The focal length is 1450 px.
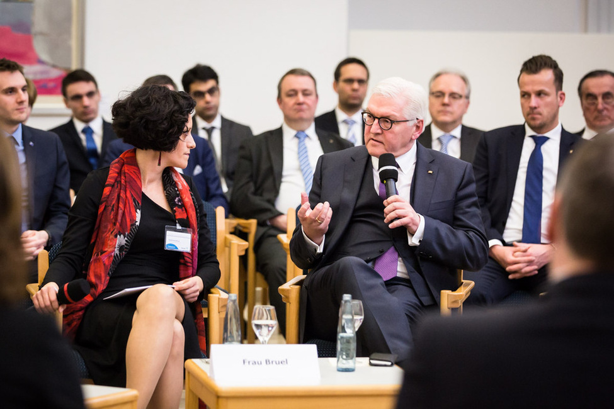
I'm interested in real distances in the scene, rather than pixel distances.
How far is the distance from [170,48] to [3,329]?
979 centimetres

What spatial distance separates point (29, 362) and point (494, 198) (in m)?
5.96

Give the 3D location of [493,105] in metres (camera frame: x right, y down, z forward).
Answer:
(1.62, -0.86, 12.63)

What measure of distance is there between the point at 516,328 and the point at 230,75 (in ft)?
33.3

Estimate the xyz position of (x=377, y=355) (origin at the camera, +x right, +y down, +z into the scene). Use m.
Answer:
(0.23, 0.50, 4.77)

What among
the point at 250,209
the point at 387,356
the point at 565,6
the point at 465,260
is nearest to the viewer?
the point at 387,356

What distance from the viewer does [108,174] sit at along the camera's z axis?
6.02 meters

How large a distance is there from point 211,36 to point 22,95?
13.5 feet

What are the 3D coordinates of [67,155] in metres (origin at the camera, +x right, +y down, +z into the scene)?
(-1.63, -0.33, 9.86)

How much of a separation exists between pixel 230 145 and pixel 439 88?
1638mm

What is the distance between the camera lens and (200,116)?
10461 millimetres

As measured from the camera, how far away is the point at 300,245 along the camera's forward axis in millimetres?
6156

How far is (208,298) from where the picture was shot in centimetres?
589

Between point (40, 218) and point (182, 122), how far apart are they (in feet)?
5.96

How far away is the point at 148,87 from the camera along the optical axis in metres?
6.15

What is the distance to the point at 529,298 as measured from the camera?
7.24 meters

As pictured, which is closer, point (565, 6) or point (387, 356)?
point (387, 356)

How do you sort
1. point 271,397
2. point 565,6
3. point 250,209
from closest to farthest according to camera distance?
1. point 271,397
2. point 250,209
3. point 565,6

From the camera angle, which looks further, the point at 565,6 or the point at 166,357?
the point at 565,6

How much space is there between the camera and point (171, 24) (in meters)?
11.8

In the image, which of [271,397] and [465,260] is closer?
[271,397]

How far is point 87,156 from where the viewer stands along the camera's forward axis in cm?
989

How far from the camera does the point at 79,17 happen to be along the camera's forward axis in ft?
37.6
